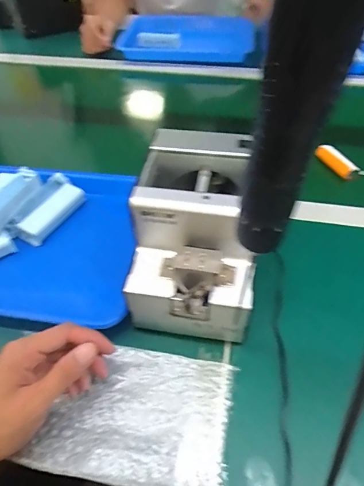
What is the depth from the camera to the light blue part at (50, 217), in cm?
51.3
